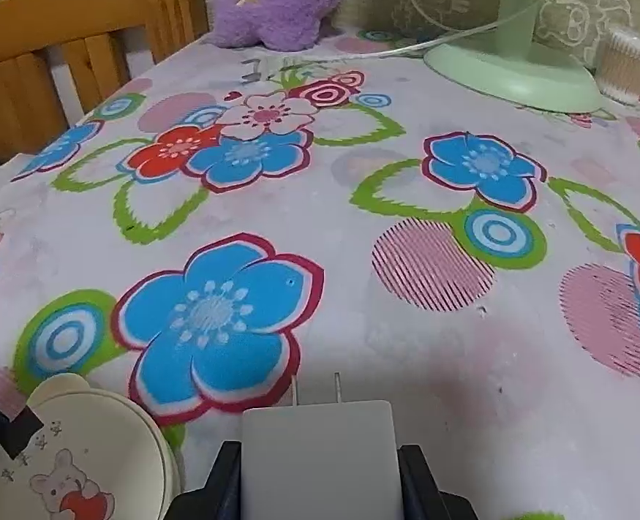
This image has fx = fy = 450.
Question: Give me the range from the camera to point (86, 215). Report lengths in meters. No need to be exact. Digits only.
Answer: 0.23

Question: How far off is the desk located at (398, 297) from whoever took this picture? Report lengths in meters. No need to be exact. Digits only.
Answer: 0.18

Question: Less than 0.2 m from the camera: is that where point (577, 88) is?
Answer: No.

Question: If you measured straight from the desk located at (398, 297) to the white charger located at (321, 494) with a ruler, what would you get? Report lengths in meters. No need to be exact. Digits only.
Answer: 0.10

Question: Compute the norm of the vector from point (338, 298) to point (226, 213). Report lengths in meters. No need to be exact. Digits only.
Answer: 0.08

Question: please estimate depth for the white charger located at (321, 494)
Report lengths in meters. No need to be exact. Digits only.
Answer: 0.09

